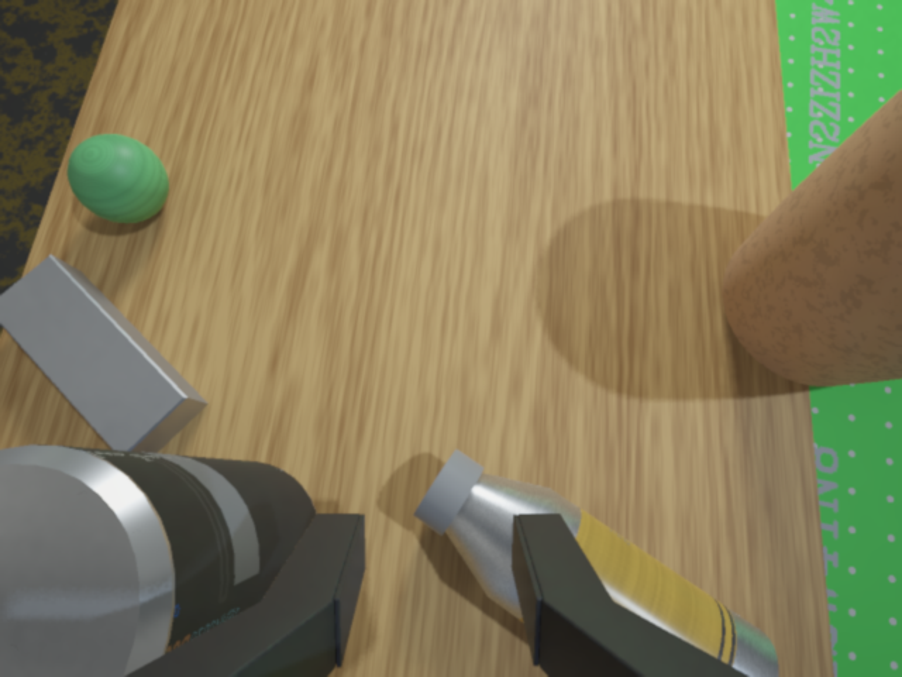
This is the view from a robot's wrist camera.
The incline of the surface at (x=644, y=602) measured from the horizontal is 18 degrees.
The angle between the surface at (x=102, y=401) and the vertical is 90 degrees.
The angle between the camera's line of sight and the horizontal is 75 degrees.
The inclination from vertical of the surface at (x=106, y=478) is 45 degrees.
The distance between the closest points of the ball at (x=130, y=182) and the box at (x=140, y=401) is 2.6 centimetres.
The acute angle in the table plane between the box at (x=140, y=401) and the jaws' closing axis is 42 degrees.
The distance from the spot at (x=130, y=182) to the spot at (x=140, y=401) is 9.7 centimetres.
